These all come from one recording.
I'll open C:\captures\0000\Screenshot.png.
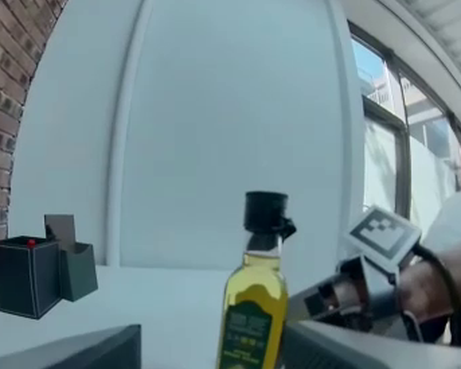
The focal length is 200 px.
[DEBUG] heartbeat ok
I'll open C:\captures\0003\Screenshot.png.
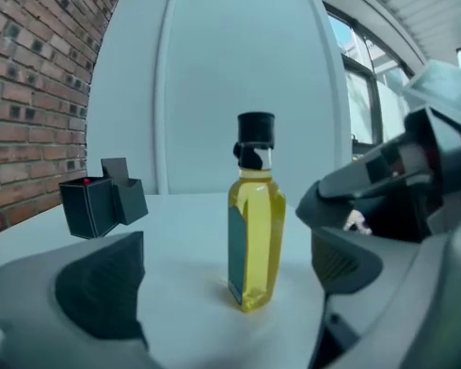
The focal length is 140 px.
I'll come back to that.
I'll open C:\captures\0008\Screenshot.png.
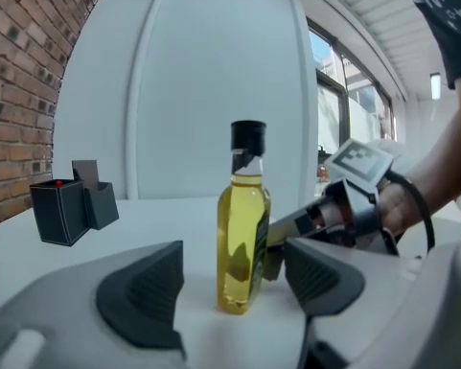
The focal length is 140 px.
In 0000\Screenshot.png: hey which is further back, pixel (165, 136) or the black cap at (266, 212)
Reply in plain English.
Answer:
I'd go with pixel (165, 136).
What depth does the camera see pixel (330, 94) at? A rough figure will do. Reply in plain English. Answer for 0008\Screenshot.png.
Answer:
About 1.14 m from the camera.
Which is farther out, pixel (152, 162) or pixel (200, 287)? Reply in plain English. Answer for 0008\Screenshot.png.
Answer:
Pixel (152, 162) is the farther one.
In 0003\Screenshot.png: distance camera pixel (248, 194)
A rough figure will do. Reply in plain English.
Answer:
About 0.11 m.
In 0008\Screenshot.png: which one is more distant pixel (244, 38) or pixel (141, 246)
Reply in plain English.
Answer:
Pixel (244, 38) is farther.
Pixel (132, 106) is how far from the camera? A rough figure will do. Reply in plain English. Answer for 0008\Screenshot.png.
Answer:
I'd say 0.44 m.
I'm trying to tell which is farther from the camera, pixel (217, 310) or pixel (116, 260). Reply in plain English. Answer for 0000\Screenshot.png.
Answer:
Pixel (116, 260) is the farther one.
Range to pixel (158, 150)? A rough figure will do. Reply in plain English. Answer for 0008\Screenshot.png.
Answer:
Looks like 0.53 m.
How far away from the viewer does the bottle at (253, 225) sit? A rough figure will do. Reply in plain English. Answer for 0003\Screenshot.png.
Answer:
Approximately 0.11 m.
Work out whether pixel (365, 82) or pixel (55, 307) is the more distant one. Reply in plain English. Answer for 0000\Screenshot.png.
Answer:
It's pixel (365, 82).
